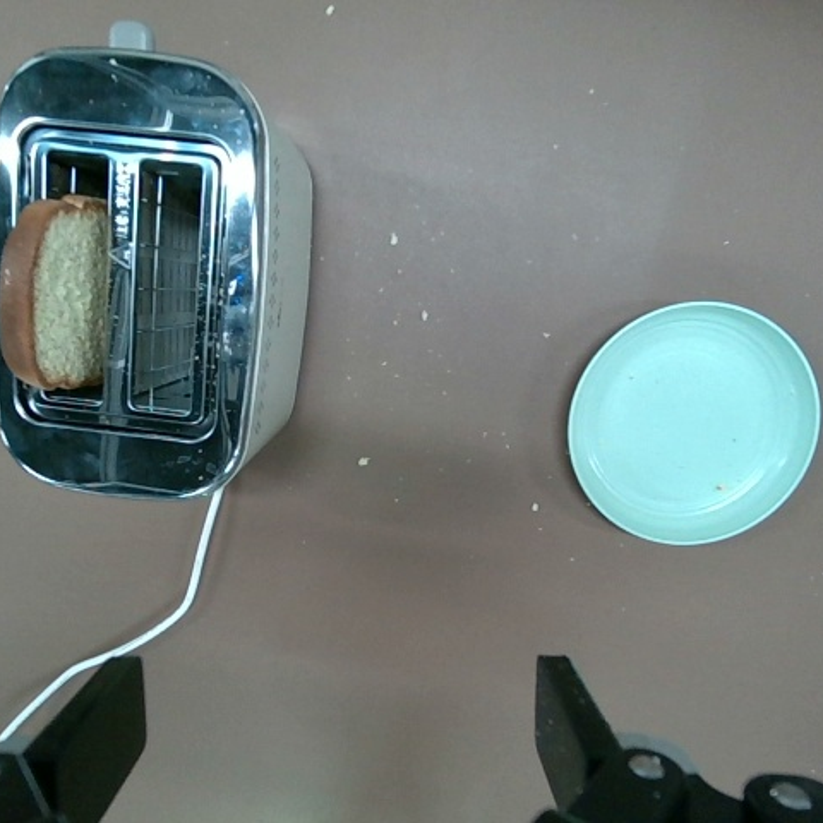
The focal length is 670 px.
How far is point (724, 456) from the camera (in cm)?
54.4
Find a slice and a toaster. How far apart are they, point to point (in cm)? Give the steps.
Slice: at (54, 283), depth ≈ 34.2 cm
Toaster: at (126, 124), depth ≈ 34.6 cm
Difference across the image ≈ 9.2 cm
Depth difference = 34.6 − 34.2 = 0.4 cm
Total distance = √(difference across the image² + depth difference²) = √(9.2² + 0.4²) = 9.2 cm
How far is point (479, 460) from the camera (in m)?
0.560
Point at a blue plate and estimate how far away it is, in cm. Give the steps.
Position in the image: (696, 407)
Opposite edges: (603, 513), (784, 332)
Size in the image = √((784 − 603)² + (513 − 332)²) = 256 px
True size ≈ 19.9 cm
Depth = focal length × true size / size in the image = 670 × 19.9 / 256 = 52.1 cm
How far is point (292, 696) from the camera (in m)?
0.609
